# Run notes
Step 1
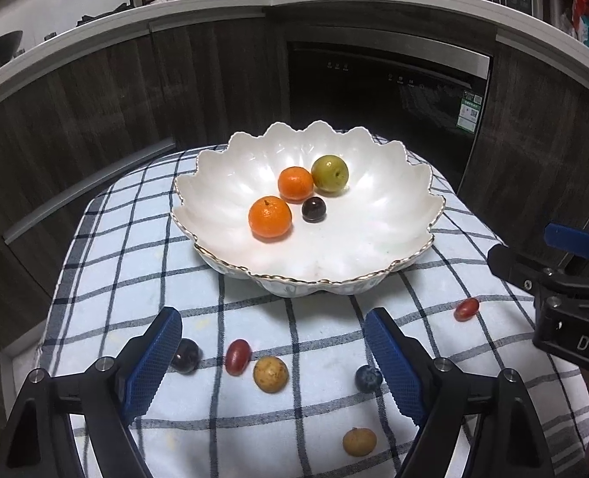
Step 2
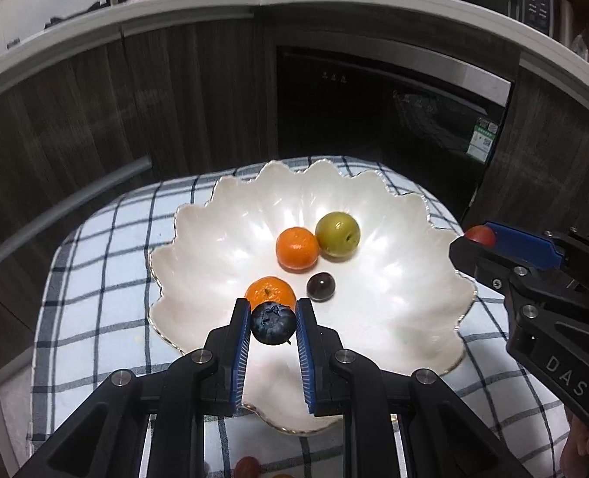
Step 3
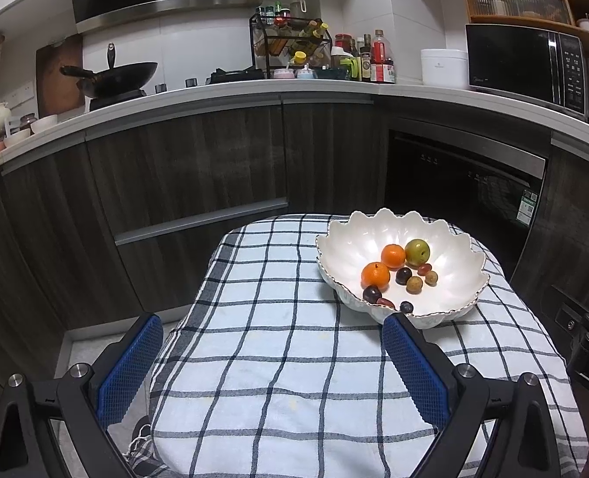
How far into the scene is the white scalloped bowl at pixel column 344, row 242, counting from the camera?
It's roughly 47.3 centimeters from the lens.
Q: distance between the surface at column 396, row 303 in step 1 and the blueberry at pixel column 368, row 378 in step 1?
About 8.4 centimeters, straight-line.
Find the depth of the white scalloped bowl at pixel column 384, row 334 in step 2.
The camera is 22.5 centimeters from the white scalloped bowl at pixel column 384, row 334 in step 2.
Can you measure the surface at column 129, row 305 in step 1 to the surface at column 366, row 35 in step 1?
The distance is about 69.5 centimeters.
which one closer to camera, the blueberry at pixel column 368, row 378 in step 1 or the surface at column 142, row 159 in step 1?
The blueberry at pixel column 368, row 378 in step 1 is closer.
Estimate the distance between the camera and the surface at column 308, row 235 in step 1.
I'd estimate 28.8 centimeters.
